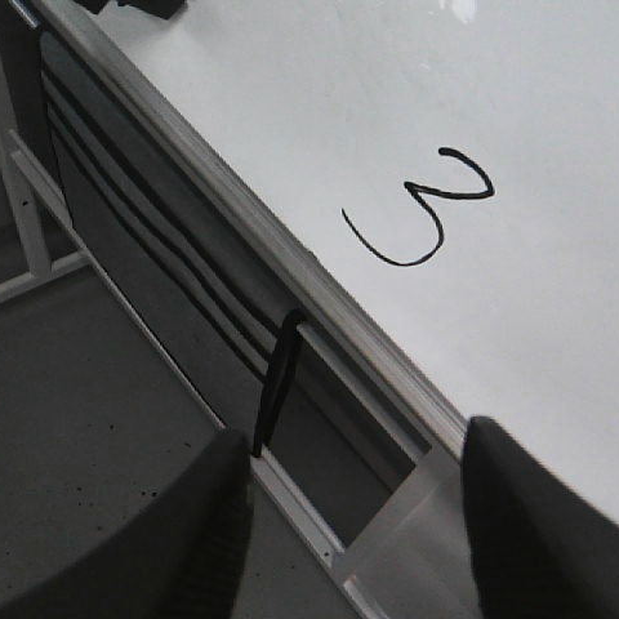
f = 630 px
The forward offset of the whiteboard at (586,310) from the gripper's fingertips along the gripper's pointing direction is 174 millimeters.
For the fingers to line up with the whiteboard, the hand should shift 107 millimeters to the right.
